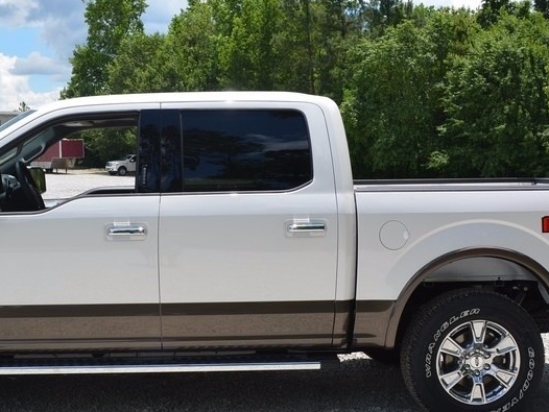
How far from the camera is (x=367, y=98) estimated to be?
4941 centimetres

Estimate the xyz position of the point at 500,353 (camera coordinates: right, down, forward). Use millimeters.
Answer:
(1431, 938, 5738)

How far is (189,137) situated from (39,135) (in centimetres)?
100

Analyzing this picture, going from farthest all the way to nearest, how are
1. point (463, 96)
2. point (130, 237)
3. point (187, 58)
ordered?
point (187, 58) → point (463, 96) → point (130, 237)

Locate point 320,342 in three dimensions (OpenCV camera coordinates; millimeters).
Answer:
(297, 885, 5733)

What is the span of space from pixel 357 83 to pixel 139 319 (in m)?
45.2

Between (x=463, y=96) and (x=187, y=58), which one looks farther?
(x=187, y=58)

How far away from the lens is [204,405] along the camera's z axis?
6.21 meters

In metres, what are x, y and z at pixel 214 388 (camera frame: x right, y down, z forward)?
(-0.46, 1.39, 6.64)

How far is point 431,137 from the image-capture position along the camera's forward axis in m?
47.8

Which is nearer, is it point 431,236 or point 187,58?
point 431,236

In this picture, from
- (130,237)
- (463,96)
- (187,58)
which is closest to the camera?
(130,237)

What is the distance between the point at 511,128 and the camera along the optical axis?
39.8m

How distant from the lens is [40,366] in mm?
5399

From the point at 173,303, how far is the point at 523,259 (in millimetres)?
2259

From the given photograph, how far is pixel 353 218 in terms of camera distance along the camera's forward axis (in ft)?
18.4

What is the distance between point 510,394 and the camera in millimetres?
5740

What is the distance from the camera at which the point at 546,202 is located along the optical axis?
5817mm

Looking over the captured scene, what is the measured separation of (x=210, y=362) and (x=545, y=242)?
7.48ft

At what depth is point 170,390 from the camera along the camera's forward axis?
6540 millimetres

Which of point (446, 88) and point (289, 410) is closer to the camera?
point (289, 410)

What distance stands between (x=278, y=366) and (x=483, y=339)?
1333 mm

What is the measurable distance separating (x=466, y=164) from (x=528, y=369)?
126 ft
